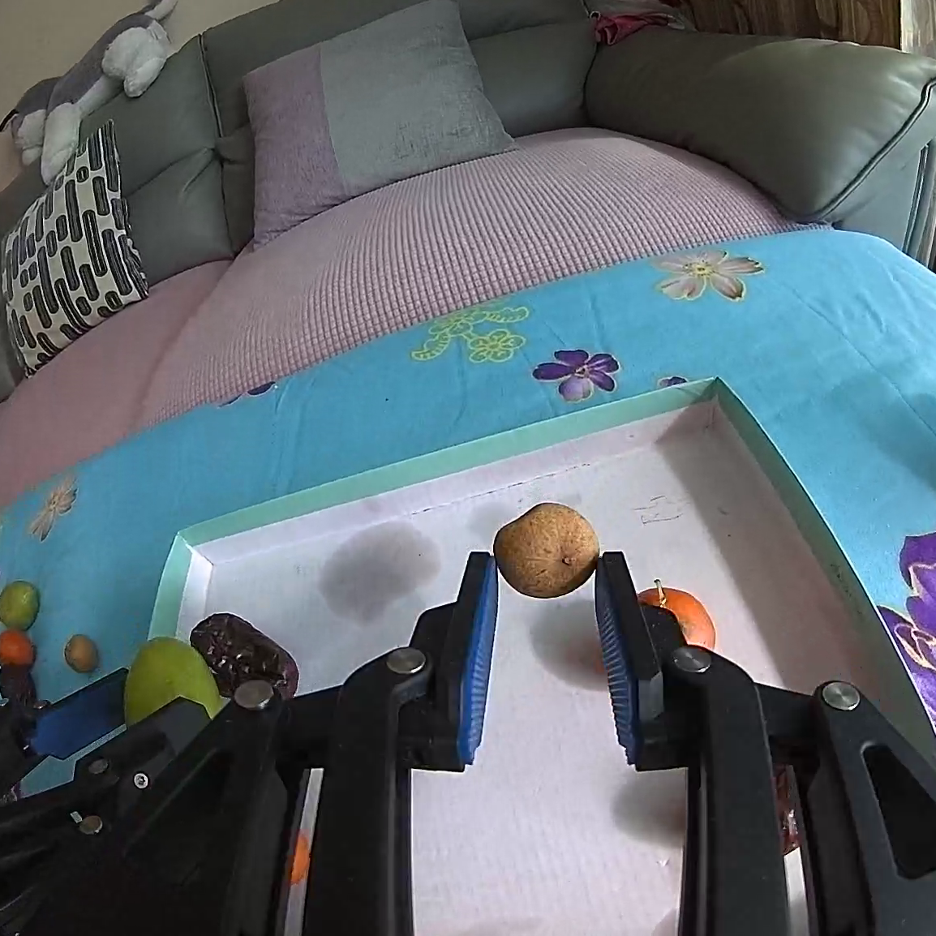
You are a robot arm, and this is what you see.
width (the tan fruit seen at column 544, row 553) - 26 millimeters
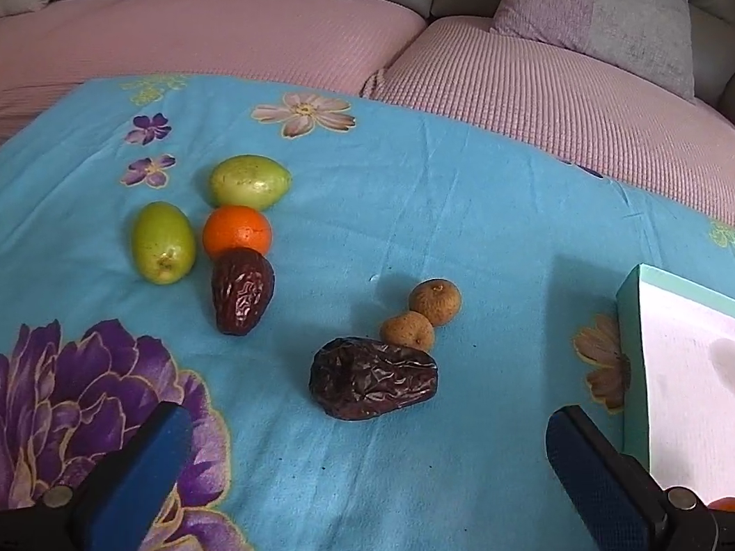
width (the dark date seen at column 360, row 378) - 34 millimeters
